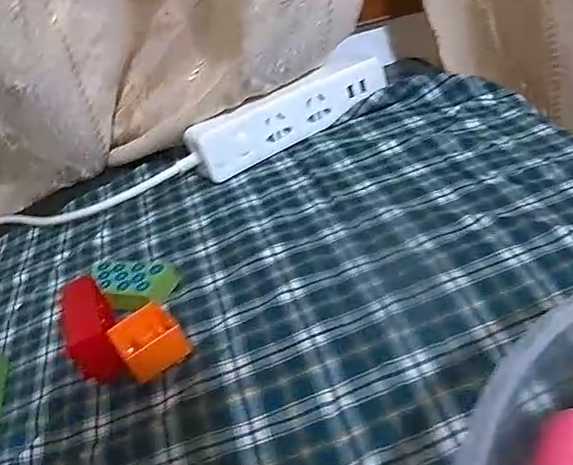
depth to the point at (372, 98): 18.0 inches
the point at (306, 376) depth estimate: 9.2 inches
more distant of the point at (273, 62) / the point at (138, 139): the point at (138, 139)
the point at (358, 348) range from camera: 9.4 inches
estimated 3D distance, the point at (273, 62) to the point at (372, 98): 4.1 inches
